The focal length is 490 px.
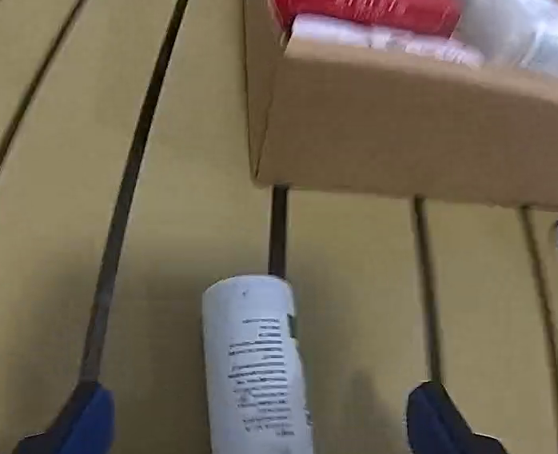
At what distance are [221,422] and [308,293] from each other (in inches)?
2.45

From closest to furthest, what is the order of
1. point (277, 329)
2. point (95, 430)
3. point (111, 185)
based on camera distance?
point (95, 430)
point (277, 329)
point (111, 185)

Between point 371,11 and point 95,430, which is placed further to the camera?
point 371,11

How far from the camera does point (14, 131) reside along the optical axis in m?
0.187

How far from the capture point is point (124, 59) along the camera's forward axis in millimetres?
215

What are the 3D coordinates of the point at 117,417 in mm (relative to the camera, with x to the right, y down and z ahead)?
(-48, 56, 133)

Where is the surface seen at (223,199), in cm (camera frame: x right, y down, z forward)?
(-2.0, -1.0, 18.2)

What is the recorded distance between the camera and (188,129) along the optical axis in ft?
0.648

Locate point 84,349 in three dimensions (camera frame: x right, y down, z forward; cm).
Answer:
(-6.1, 3.8, 14.3)

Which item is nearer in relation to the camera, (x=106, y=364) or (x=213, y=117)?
(x=106, y=364)

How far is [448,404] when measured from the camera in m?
0.095

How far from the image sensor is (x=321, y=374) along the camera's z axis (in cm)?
15.3

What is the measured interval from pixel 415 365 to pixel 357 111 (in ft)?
0.287

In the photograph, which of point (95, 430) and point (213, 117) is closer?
point (95, 430)

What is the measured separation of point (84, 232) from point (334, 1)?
15.6 cm

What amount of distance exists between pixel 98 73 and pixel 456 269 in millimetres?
177

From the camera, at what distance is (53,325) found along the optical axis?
0.475ft

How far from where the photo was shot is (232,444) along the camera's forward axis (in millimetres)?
112

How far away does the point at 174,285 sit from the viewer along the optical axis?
16.0cm

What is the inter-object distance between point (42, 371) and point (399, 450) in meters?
0.116

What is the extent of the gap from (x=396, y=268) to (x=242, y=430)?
91 mm

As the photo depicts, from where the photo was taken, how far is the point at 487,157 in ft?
0.587

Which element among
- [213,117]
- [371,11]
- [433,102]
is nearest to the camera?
[433,102]
